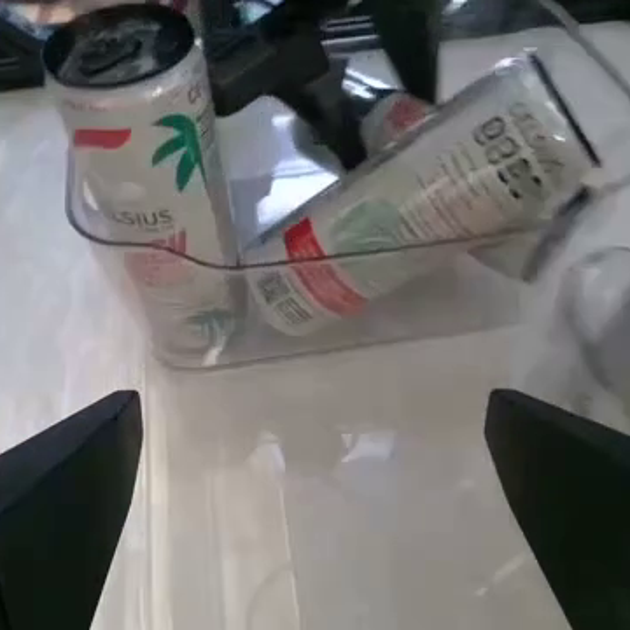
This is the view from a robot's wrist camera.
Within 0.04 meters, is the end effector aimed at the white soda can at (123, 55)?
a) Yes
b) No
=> b
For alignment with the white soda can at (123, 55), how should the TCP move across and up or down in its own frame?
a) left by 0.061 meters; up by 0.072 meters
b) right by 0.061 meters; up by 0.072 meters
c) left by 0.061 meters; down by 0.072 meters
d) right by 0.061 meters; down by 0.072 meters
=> a
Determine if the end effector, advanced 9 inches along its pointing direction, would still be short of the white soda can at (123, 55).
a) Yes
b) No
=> b
